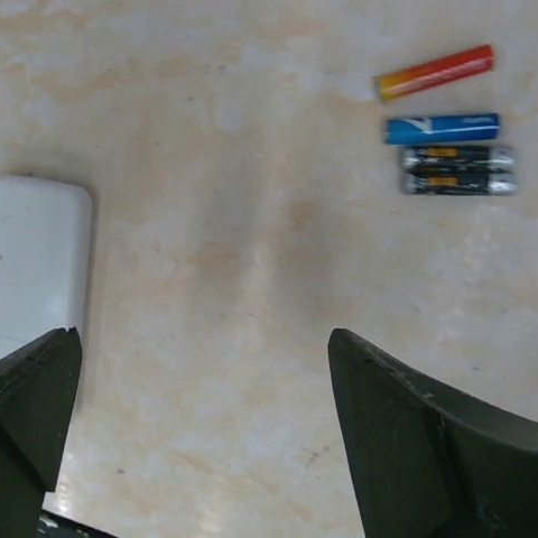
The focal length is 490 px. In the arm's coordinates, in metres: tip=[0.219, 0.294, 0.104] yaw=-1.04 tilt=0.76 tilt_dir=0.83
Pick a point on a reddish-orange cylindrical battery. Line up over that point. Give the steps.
Reddish-orange cylindrical battery: at (465, 64)
Going straight down, the gripper lands at: (251, 288)
Error right in the image ≈ 0.085 m
Error up in the image ≈ 0.095 m
Image right, in the arm's axes = (cos(yaw), sin(yaw)) = (cos(-1.04), sin(-1.04)) = (0.506, -0.862)
Image up, in the arm's axes = (-sin(yaw), cos(yaw)) = (0.862, 0.506)
Move = error right × image right + error up × image up = 0.085 × (0.506, -0.862) + 0.095 × (0.862, 0.506) = (0.125, -0.025) m
Target = tip + move = (0.219, 0.294) + (0.125, -0.025) = (0.344, 0.269) m
Distance to move = √(0.125² + (-0.025)²) = 0.127 m
Lined up already (within 0.02 m)? 0.127 ≥ 0.02, so no
